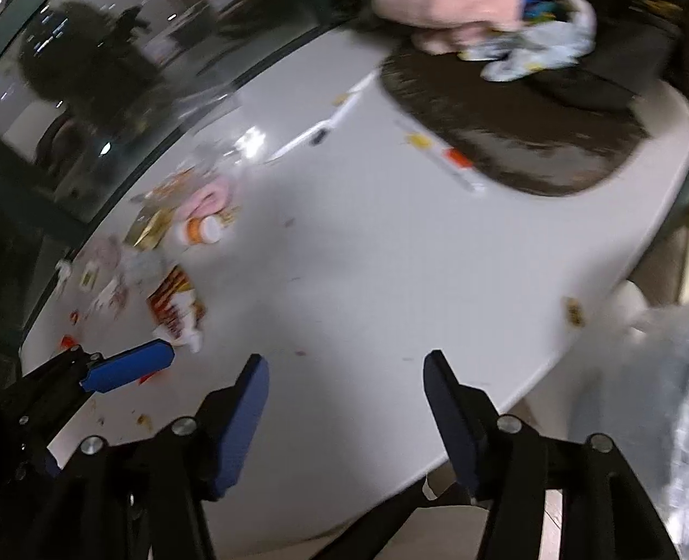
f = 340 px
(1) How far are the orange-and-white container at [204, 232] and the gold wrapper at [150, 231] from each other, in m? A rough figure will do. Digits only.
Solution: 0.16
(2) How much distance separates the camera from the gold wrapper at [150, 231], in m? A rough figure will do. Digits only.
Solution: 0.51
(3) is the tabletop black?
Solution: no, it's white or light grey
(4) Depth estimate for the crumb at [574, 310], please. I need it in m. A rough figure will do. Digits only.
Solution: 0.27
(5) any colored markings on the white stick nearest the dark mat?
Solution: yes, yellow and orange-red sections
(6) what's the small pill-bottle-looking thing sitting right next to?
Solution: a pink rolled-up item and a gold wrapper
